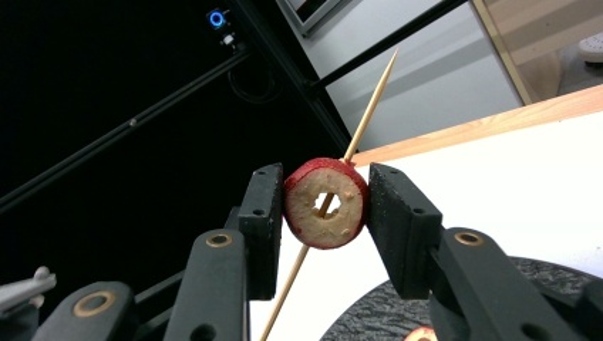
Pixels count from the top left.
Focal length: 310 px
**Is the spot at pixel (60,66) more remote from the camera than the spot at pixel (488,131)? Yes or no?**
Yes.

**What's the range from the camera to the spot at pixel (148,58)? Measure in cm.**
119.6cm.

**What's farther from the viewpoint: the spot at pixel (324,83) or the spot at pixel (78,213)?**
The spot at pixel (324,83).

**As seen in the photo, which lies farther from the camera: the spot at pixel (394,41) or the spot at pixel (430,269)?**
The spot at pixel (394,41).

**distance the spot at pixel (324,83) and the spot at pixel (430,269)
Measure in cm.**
141.2cm.

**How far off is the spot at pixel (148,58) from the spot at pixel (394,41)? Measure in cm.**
93.3cm.

